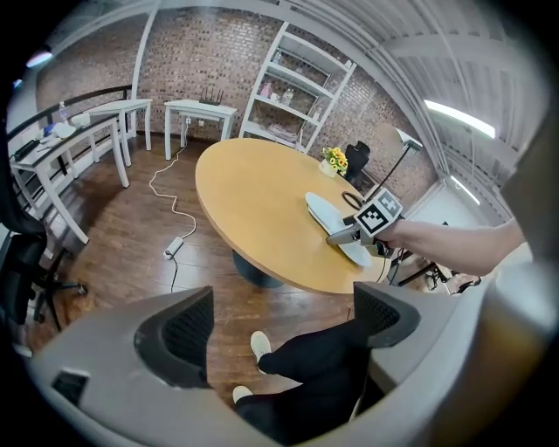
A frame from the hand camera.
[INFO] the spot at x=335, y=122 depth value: 2.04 metres
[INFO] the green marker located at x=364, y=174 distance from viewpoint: not found
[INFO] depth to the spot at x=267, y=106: 1.77 metres
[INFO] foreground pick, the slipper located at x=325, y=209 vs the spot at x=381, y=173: the slipper located at x=325, y=209
